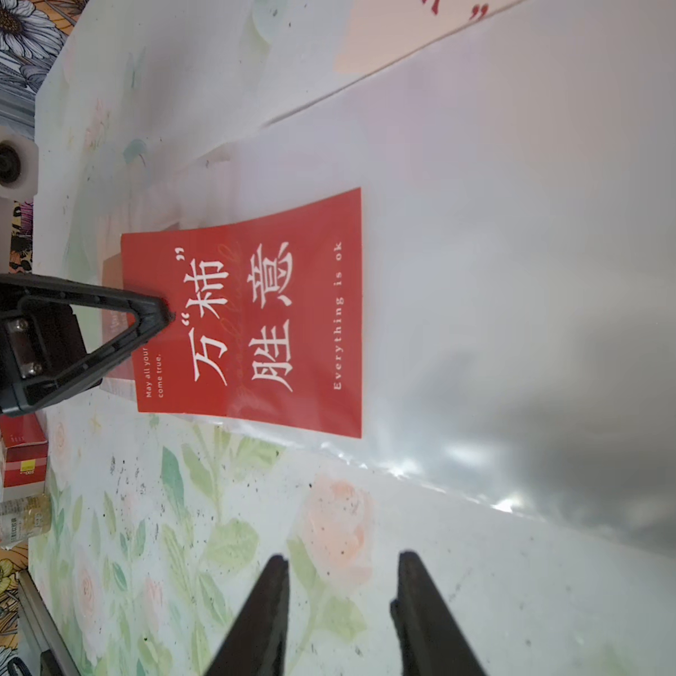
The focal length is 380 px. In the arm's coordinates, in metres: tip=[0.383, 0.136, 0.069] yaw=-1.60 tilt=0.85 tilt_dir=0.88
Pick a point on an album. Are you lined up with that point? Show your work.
Album: pixel (571, 205)
Going straight down, the gripper lands at: (450, 504)
Error right in the picture: about 0.039 m
Error up in the picture: about 0.092 m
Picture right, in the arm's axes = (cos(yaw), sin(yaw)) = (cos(-1.60), sin(-1.60)) = (-0.029, -1.000)
Picture up, in the arm's axes = (-sin(yaw), cos(yaw)) = (1.000, -0.029)
Move = error right * picture right + error up * picture up = 0.039 * (-0.029, -1.000) + 0.092 * (1.000, -0.029) = (0.091, -0.042) m
New position = tip + move = (0.383, 0.136) + (0.091, -0.042) = (0.474, 0.094) m
Distance to move = sqrt(0.091^2 + (-0.042)^2) = 0.100 m
Lined up (within 0.02 m)? 0.100 >= 0.02, so no
